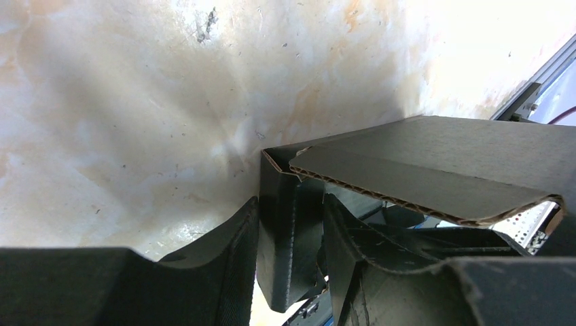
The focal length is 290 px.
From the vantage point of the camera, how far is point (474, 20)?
0.22 meters

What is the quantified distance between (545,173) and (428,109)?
142mm

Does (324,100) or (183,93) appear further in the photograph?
(324,100)

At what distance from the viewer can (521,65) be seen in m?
0.35

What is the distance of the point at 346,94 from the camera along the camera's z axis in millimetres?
161

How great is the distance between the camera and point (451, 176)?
0.10 meters

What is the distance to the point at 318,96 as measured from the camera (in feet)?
0.48

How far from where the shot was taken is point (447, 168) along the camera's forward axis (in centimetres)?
11.1

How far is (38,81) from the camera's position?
0.08 meters

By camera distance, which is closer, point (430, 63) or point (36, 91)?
point (36, 91)

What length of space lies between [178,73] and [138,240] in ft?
0.23

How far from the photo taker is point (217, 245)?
83 millimetres

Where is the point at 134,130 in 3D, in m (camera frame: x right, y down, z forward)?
(-0.053, -0.011, 0.097)

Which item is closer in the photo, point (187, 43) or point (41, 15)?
point (41, 15)

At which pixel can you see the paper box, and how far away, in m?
[441, 163], 0.117 m

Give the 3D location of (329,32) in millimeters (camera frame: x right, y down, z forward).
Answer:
(16, -59, 133)

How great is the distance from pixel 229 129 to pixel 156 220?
4.7cm

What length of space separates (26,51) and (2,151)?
2.8cm
